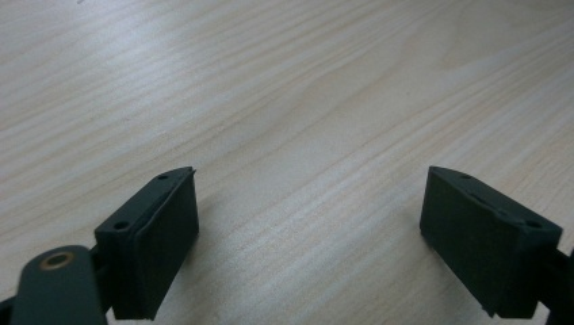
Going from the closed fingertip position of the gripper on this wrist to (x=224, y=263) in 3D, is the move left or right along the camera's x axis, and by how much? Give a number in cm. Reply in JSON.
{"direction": "left", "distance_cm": 3.1}

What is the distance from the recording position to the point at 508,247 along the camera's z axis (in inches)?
2.39

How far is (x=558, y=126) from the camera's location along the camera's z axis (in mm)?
126

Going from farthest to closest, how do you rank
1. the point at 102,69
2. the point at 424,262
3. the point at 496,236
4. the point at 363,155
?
the point at 102,69 > the point at 363,155 > the point at 424,262 > the point at 496,236

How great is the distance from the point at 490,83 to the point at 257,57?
11.2cm

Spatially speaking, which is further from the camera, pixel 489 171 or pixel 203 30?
pixel 203 30

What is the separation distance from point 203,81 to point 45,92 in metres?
0.071

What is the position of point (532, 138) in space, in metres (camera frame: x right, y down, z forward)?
(0.105, -0.010, 0.123)

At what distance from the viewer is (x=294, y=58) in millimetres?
143

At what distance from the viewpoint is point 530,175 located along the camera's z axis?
0.375 feet

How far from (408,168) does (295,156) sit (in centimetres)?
4.4

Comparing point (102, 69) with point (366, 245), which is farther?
point (102, 69)

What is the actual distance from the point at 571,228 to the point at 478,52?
0.092 meters

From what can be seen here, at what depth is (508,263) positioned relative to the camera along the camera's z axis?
6.1cm

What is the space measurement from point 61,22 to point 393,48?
175 millimetres

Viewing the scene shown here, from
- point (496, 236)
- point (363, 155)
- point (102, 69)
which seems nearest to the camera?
point (496, 236)

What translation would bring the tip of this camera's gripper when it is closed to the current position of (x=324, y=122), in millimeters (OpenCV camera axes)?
(6, -24, 13)

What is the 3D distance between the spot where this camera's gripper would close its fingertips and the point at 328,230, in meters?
0.021

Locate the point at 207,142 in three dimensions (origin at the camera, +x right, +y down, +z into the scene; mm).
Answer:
(-32, -8, 119)

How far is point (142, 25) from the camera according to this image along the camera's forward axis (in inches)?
6.13

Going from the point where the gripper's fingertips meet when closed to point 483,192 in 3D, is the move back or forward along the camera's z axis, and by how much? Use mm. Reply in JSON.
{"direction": "back", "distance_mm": 40}

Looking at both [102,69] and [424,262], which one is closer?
[424,262]

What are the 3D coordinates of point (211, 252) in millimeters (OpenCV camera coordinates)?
(-25, 30, 98)

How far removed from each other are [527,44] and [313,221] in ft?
0.491

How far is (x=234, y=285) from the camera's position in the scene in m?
0.093

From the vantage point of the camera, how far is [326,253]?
0.098 metres

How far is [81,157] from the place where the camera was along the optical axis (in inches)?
4.53
